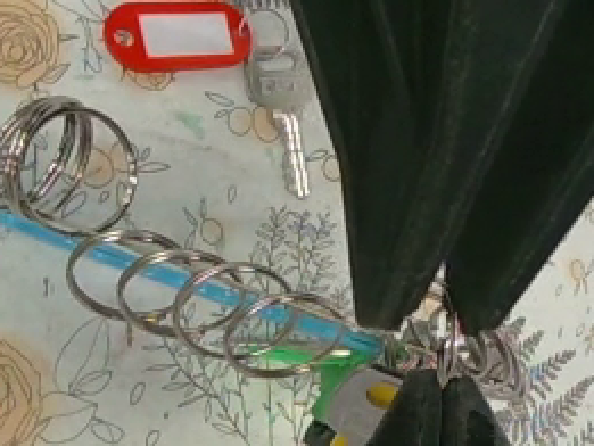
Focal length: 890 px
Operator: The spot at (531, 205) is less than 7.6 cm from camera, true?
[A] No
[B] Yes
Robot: A
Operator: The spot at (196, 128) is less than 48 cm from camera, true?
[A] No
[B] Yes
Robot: B
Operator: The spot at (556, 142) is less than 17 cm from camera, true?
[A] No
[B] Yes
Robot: B
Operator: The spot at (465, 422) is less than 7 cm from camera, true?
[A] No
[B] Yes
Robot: A
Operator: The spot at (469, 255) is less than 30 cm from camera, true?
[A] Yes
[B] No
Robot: A
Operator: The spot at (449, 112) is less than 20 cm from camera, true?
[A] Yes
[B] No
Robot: A
